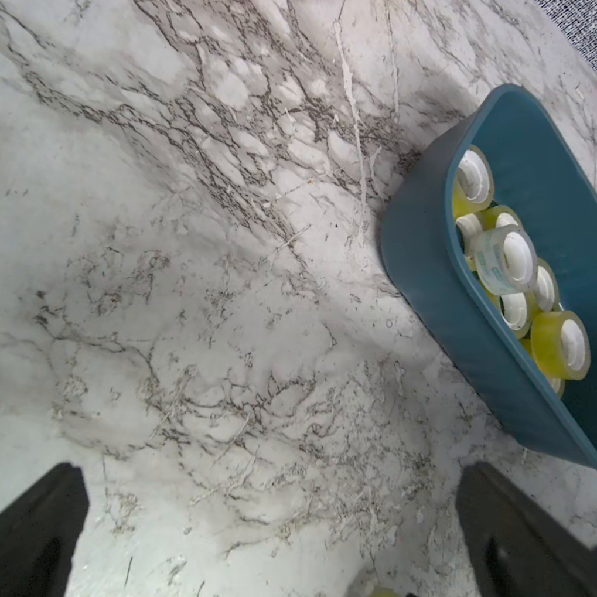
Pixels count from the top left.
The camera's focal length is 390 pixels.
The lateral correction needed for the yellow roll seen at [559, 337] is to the right.
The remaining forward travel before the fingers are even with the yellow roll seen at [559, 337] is 167 millimetres.
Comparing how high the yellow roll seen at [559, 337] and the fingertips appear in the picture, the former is higher.
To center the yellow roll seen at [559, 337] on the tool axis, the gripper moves 213 millimetres to the right and 89 millimetres down.
